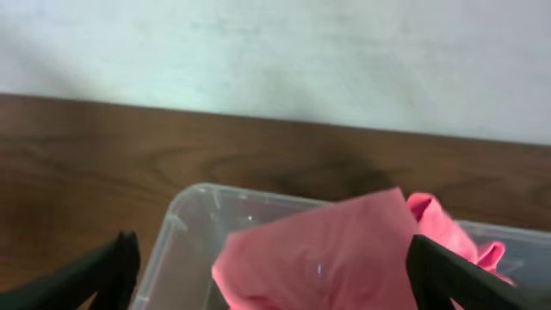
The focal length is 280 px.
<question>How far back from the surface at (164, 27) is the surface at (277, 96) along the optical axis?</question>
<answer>6.6 cm</answer>
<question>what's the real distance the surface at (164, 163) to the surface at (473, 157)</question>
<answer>45.3 cm</answer>
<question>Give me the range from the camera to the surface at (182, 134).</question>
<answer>43.0 cm</answer>
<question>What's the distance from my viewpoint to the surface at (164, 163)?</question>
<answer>40.1 cm</answer>
